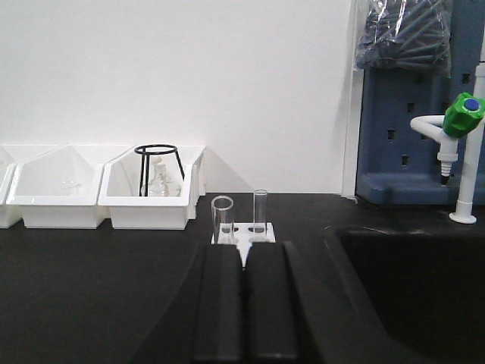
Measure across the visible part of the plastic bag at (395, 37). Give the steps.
Physical size ≈ 15.5 cm
Edge pixels: (362, 37), (449, 38)
Size in pixels = √((449 − 362)² + (38 − 37)²) = 87 px
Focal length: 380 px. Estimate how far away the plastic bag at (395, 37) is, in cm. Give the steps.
Depth = focal length × physical size ÷ size in pixels = 380 × 15.5 ÷ 87 = 67.7 cm
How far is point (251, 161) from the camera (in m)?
0.85
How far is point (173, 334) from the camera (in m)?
0.07
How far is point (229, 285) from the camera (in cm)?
9.1
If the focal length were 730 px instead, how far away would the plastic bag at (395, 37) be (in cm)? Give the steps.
Depth = focal length × physical size ÷ size in pixels = 730 × 15.5 ÷ 87 = 130.1 cm
